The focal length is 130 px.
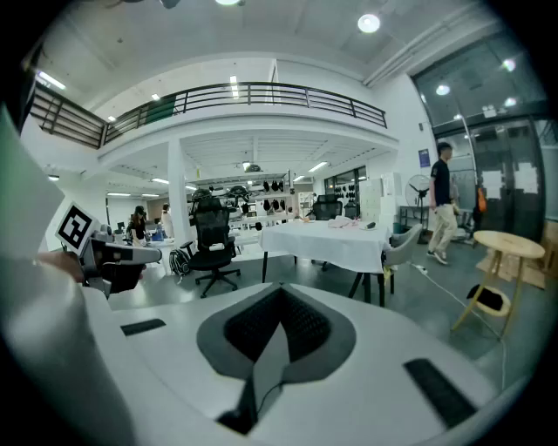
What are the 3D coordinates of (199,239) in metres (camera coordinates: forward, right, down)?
(1.611, -1.097, 0.253)

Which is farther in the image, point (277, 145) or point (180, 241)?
point (277, 145)

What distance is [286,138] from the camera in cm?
296.2

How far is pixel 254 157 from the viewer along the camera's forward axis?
351.9 centimetres

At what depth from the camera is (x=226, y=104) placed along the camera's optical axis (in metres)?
2.005

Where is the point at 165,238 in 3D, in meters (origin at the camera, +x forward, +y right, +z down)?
(2.347, -2.533, 0.393)

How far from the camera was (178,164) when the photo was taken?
184.2cm

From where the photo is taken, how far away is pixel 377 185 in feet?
10.999

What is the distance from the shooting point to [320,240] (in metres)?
0.916

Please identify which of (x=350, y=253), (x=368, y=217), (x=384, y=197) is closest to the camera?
(x=350, y=253)

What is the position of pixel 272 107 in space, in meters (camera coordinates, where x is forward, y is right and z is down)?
(1.940, -0.140, -2.036)

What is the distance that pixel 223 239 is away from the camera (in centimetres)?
168.7

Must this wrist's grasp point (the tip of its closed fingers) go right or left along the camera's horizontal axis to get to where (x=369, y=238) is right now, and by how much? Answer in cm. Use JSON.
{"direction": "right", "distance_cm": 57.0}

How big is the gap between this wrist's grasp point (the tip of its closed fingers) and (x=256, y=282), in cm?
170.1

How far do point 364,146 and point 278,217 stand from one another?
140.74 inches

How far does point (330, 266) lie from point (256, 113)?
2.824 m

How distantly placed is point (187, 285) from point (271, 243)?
1.405m

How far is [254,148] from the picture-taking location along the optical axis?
9.796 ft

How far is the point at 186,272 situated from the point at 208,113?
2715mm

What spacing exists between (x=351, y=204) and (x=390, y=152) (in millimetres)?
2160

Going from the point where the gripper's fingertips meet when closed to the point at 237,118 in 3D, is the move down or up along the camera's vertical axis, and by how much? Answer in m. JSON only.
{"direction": "up", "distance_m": 1.881}

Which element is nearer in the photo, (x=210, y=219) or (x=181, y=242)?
(x=210, y=219)

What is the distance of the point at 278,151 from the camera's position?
364.2cm

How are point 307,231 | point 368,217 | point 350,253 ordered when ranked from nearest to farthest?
point 350,253 → point 307,231 → point 368,217

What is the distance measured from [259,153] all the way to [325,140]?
76.07 inches

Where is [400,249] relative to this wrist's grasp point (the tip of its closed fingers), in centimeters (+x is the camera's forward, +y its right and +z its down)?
(56.9, 79.7, 13.8)

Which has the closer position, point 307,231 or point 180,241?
point 307,231
